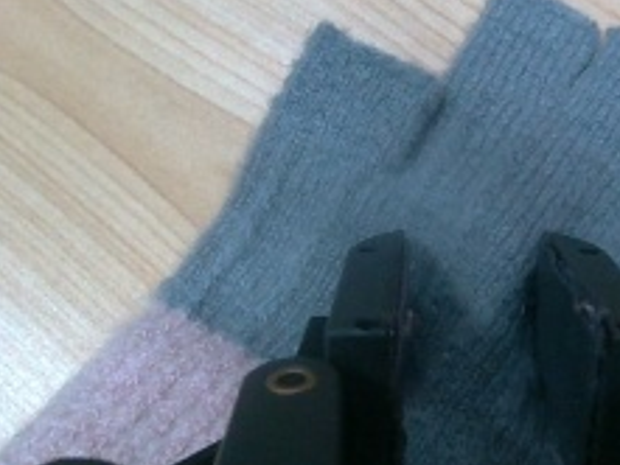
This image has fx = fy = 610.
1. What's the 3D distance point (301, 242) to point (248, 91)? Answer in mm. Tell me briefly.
Straight line: 39 mm.
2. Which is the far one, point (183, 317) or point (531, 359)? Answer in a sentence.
Point (183, 317) is further away.
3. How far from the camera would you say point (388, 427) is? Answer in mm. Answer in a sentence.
It's about 71 mm away.
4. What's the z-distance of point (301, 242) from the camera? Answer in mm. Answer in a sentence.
It's 122 mm away.
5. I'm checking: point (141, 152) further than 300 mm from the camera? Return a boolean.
False
